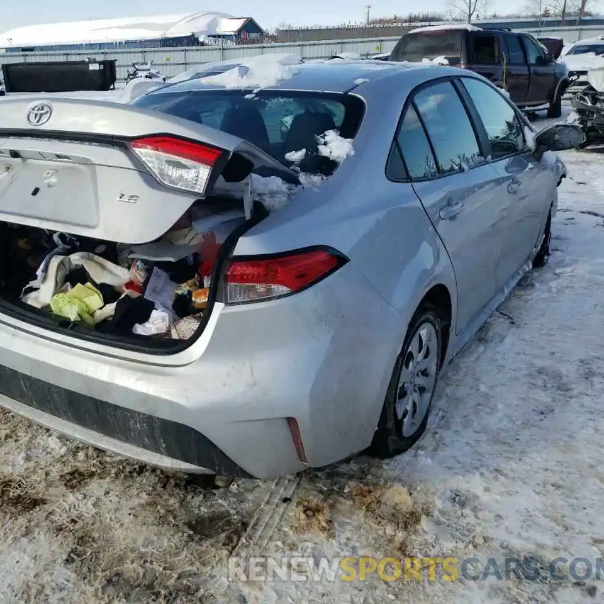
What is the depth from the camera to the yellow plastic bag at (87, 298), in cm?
267.6
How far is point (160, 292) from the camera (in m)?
2.592
